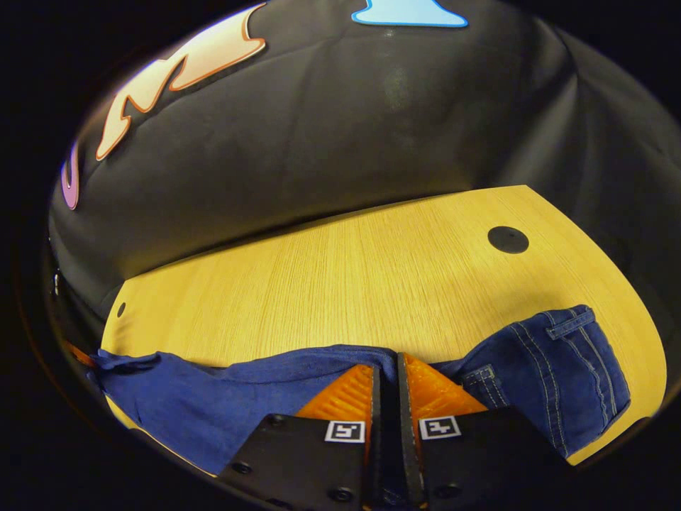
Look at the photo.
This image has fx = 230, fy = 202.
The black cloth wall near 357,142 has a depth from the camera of 26.0 centimeters.
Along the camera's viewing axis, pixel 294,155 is 25.9 centimeters out.
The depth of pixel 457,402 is 6.9 centimeters.
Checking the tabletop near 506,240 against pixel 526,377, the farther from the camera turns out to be the tabletop near 506,240.
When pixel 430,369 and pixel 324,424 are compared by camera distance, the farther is pixel 430,369.
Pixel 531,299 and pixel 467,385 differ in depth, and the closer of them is pixel 467,385.
